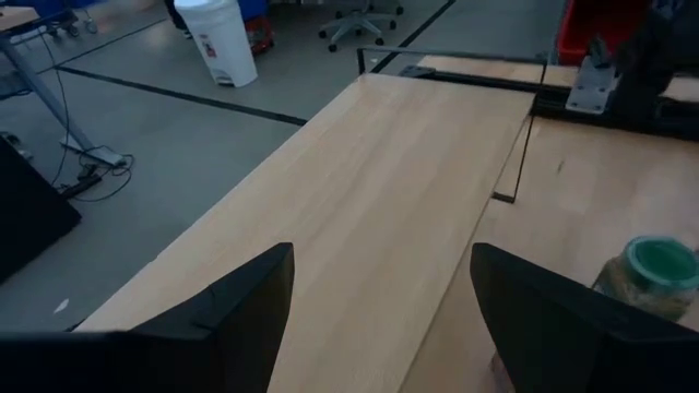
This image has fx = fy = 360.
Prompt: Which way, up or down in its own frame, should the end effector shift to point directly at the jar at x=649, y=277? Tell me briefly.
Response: The gripper should go down.

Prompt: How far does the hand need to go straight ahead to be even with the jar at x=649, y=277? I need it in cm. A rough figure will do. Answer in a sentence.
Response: The remaining forward travel before the fingers are even with the jar at x=649, y=277 is 11 cm.

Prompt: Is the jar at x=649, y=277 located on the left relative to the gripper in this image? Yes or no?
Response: No.

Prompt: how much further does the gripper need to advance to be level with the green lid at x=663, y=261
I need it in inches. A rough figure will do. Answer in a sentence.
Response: In the pointing direction, the distance still to close between the jaws and the green lid at x=663, y=261 is 5 in.

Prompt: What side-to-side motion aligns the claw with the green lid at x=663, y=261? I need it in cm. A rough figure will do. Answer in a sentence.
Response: Lining my fingers up with the green lid at x=663, y=261 takes a sideways move of 21 cm right.

